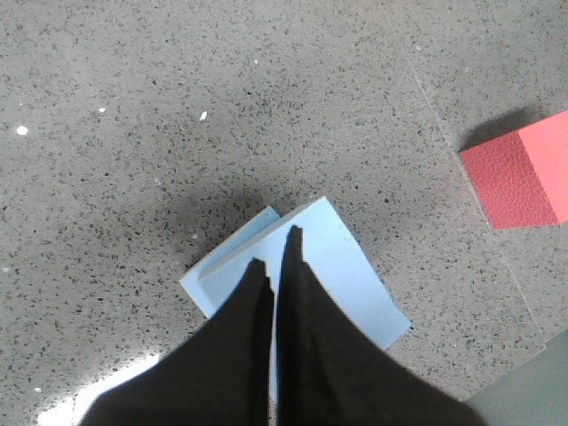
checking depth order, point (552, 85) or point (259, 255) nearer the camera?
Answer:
point (259, 255)
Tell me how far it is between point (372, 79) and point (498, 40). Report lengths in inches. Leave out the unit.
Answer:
4.4
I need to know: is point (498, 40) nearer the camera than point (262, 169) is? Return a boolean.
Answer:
False
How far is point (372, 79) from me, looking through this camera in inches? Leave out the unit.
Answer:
12.2
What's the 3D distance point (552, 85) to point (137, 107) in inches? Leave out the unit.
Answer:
12.1
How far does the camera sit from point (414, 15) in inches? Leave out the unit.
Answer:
12.8
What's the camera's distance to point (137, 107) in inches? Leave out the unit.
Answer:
10.9
